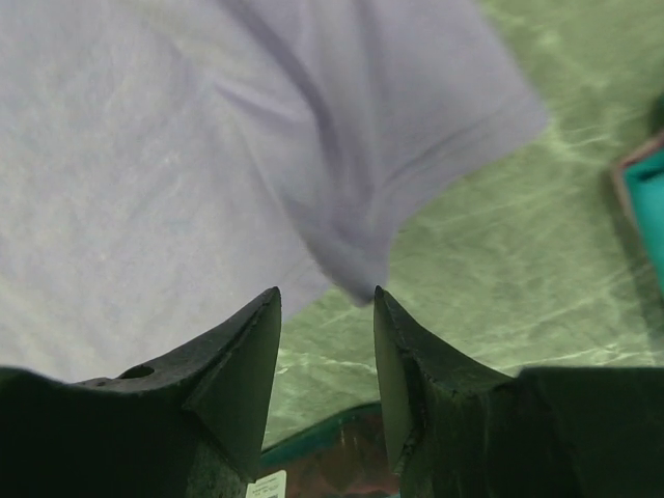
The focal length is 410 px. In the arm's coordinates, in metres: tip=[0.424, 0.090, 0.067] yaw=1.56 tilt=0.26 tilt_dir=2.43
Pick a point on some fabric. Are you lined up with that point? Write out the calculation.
Fabric: pixel (205, 153)
Going straight down, the gripper lands at: (311, 218)
Gap right in the picture ≈ -0.040 m
Gap up in the picture ≈ 0.035 m
Picture right, in the arm's axes = (cos(yaw), sin(yaw)) = (cos(1.56), sin(1.56)) = (0.011, 1.000)
Picture up, in the arm's axes = (-sin(yaw), cos(yaw)) = (-1.000, 0.011)
Move = gap right · picture right + gap up · picture up = -0.040 · (0.011, 1.000) + 0.035 · (-1.000, 0.011) = (-0.035, -0.040) m
New position = tip + move = (0.424, 0.090) + (-0.035, -0.040) = (0.389, 0.050) m
Distance to move = √((-0.035)² + (-0.040)²) = 0.053 m
Lined up (within 0.02 m)? 0.053 ≥ 0.02, so no
